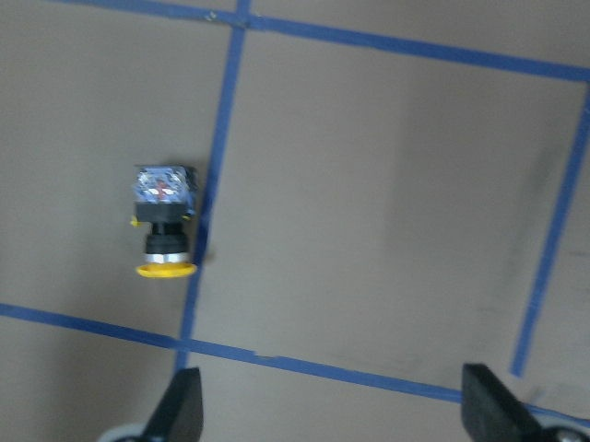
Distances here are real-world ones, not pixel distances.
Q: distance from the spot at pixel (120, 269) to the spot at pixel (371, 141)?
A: 20.5 centimeters
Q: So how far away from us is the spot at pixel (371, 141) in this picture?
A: 29.5 centimeters
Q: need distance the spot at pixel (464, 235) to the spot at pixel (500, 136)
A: 7.1 centimeters
